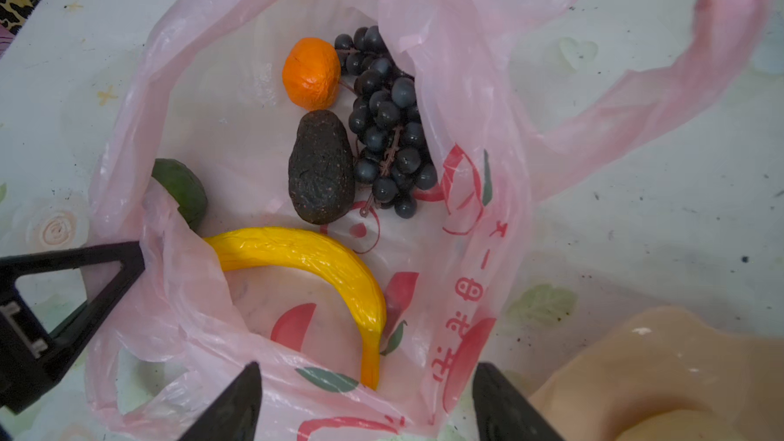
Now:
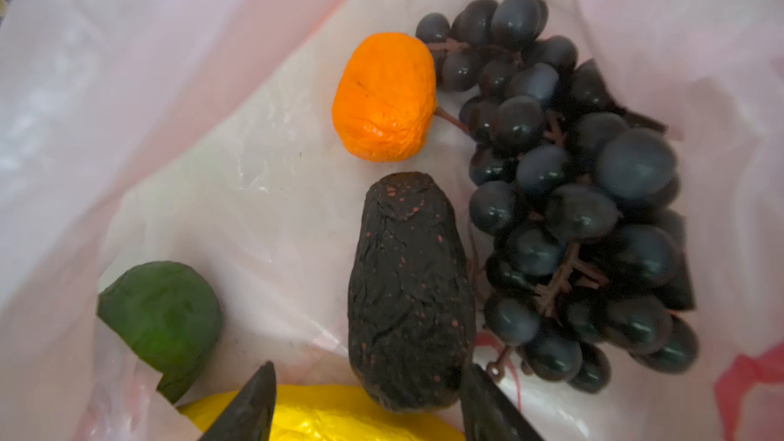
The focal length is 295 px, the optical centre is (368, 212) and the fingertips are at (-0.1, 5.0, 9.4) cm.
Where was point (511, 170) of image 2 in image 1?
[369, 105]
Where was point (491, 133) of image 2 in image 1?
[358, 86]
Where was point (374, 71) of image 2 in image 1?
[304, 53]
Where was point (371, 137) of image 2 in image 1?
[301, 87]
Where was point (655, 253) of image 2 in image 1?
[415, 132]
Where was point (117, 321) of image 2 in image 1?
[154, 174]
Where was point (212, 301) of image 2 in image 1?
[203, 193]
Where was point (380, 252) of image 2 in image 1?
[304, 140]
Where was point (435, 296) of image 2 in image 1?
[329, 154]
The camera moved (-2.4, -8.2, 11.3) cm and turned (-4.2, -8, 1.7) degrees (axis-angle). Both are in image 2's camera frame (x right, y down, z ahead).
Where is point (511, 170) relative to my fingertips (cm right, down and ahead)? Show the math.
In image 1: (369, 105)
Lens distortion: small
Without the rotation = (369, 105) rotated by (4.2, 8, -1.7) degrees = (408, 78)
Parallax in x = 408 − 511 = -103 px
Pixels from centre = 408 − 368 = 40 px
Depth = (focal length × move right − pixels from centre × move ahead) ÷ parallax = (295 × (-2.4) − 40 × 11.3) ÷ (-103) = (-708 − 452) ÷ (-103) = -1160 ÷ (-103) = 11.3 cm
Right of the camera = (x − centre x) × depth ÷ focal length = (511 − 368) × 11.3 ÷ 295 = 5.5 cm
Down from the camera = (y − centre y) × depth ÷ focal length = (170 − 212) × 11.3 ÷ 295 = -1.6 cm
Offset = (right, down, depth) − fingertips = (5.5, -1.6, 11.3) − (-0.1, 5.0, 9.4) = (5.6, -6.6, 1.9) cm
Between the fingers? no
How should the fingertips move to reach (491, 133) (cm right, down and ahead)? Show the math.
In image 1: (358, 86)
Lens distortion: small
Without the rotation = (358, 86) rotated by (4.2, 8, -1.7) degrees = (395, 59)
Parallax in x = 395 − 491 = -96 px
Pixels from centre = 395 − 368 = 27 px
Depth = (focal length × move right − pixels from centre × move ahead) ÷ parallax = (295 × (-2.4) − 27 × 11.3) ÷ (-96) = (-708 − 305.1) ÷ (-96) = -1013.1 ÷ (-96) = 10.6 cm
Right of the camera ≈ 4.4 cm
Down from the camera ≈ -2.6 cm
Offset = (right, down, depth) − fingertips = (4.4, -2.6, 10.6) − (-0.1, 5.0, 9.4) = (4.5, -7.6, 1.2) cm
Between the fingers? no
